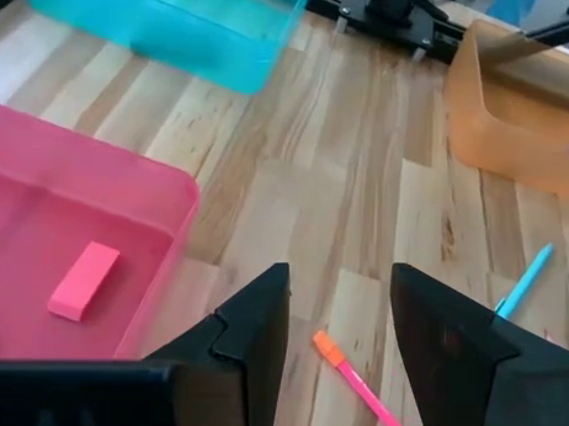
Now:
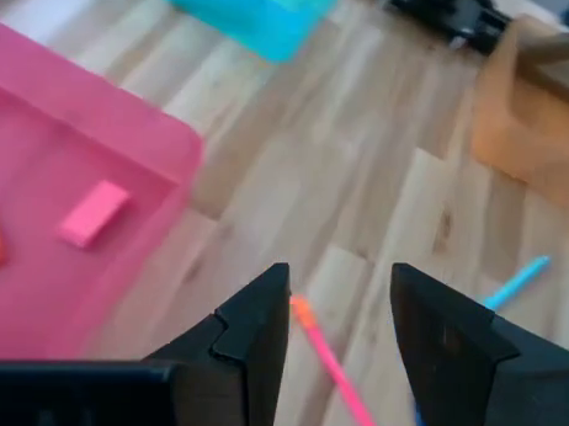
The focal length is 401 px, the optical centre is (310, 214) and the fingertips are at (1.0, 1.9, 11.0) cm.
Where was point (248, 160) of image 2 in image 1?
[239, 197]
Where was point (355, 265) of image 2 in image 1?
[369, 288]
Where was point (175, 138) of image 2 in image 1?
[165, 183]
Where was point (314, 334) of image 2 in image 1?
[344, 369]
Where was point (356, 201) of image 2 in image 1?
[356, 221]
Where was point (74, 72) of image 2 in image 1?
[43, 129]
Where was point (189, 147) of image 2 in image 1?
[181, 190]
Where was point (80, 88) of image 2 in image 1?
[52, 145]
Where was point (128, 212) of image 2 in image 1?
[124, 272]
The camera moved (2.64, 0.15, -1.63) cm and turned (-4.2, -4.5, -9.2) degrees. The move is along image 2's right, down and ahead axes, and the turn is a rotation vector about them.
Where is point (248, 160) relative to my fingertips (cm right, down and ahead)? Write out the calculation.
Match in image 1: (239, 197)
Lens distortion: small
Corrected for the turn = (239, 197) rotated by (4.2, 4.5, 9.2) degrees = (277, 159)
Shift in x = 277 - 248 = 29 px
Pixels from centre = 277 - 310 = -33 px
Depth = (focal length * move right - pixels from centre * move ahead) / shift = (401 * 2.64 - (-33) * (-1.63)) / 29 = (1058.64 - 53.79) / 29 = 1004.85 / 29 = 34.6 cm
Right of the camera = (x - centre x) * depth / focal length = (248 - 310) * 34.6 / 401 = -5.3 cm
Down from the camera = (y - centre y) * depth / focal length = (160 - 214) * 34.6 / 401 = -4.7 cm
From the fingertips = (right, down, depth) - fingertips = (-5.3, -4.7, 34.6) - (1.0, 1.9, 11.0) = (-6.3, -6.6, 23.6) cm
Is that point where the fingertips would close? no
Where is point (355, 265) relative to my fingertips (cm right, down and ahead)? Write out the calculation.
Match in image 1: (369, 288)
Lens distortion: small
Corrected for the turn = (369, 288) rotated by (4.2, 4.5, 9.2) degrees = (390, 270)
Shift in x = 390 - 355 = 35 px
Pixels from centre = 390 - 310 = 80 px
Depth = (focal length * move right - pixels from centre * move ahead) / shift = (401 * 2.64 - 80 * (-1.63)) / 35 = (1058.64 - (-130.4)) / 35 = 1189.04 / 35 = 34.0 cm
Right of the camera = (x - centre x) * depth / focal length = (355 - 310) * 34.0 / 401 = 3.8 cm
Down from the camera = (y - centre y) * depth / focal length = (265 - 214) * 34.0 / 401 = 4.3 cm
From the fingertips = (right, down, depth) - fingertips = (3.8, 4.3, 34.0) - (1.0, 1.9, 11.0) = (2.8, 2.4, 23.0) cm
Is that point where the fingertips would close? no
